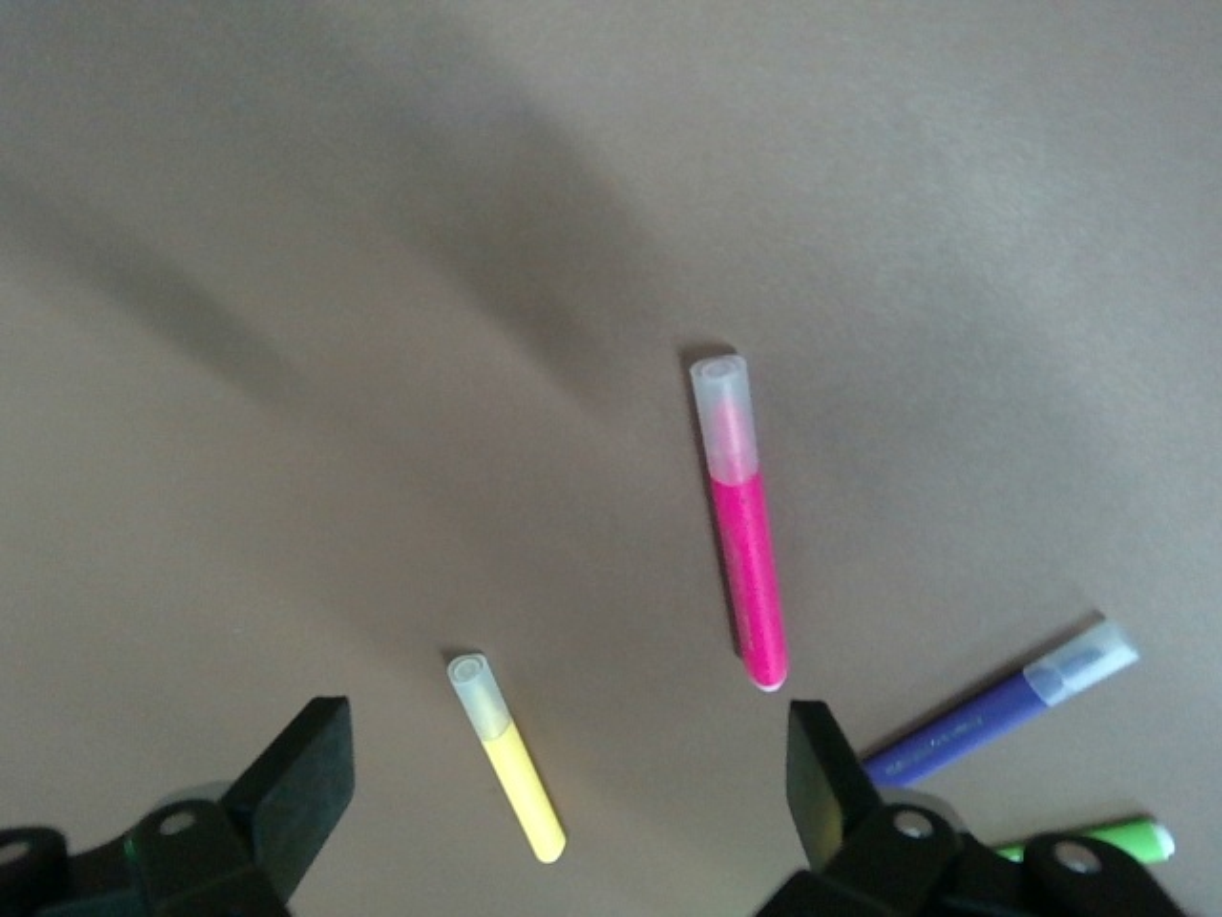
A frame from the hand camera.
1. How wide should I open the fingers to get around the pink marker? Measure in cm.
About 1.6 cm
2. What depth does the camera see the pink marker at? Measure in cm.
About 22.8 cm
